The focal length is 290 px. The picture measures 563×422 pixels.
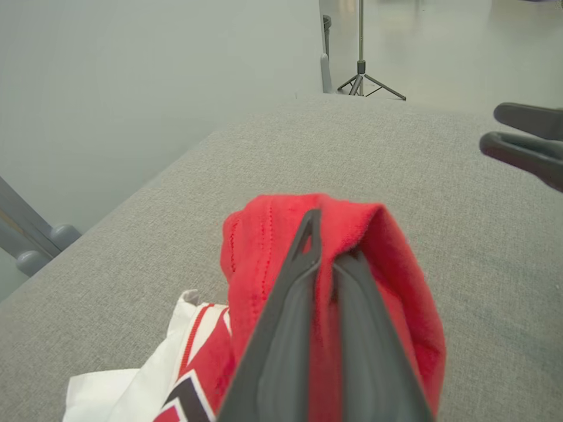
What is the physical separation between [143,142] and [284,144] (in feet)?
1.32

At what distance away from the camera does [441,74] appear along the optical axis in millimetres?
1648

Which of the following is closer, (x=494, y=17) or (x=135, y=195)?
(x=135, y=195)

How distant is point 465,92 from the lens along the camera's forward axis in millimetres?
1485

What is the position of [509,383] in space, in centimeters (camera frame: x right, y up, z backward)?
(14.4, -11.0, -16.6)

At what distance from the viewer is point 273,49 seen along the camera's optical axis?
88.4 centimetres

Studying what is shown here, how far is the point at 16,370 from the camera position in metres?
0.23

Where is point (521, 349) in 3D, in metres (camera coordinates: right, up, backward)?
(0.162, -0.095, -0.177)

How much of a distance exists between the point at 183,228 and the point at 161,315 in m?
0.09

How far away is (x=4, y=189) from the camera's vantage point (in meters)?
0.48

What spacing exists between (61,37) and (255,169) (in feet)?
1.37

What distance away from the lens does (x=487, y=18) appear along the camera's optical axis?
6.767 ft

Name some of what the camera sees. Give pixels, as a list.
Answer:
- tripod (362, 75)

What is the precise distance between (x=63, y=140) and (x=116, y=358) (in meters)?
0.47

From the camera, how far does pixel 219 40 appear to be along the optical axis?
72.2cm

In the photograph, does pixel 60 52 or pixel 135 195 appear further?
pixel 60 52

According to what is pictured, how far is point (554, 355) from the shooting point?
0.17 m

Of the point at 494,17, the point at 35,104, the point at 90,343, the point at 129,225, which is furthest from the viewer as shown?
the point at 494,17
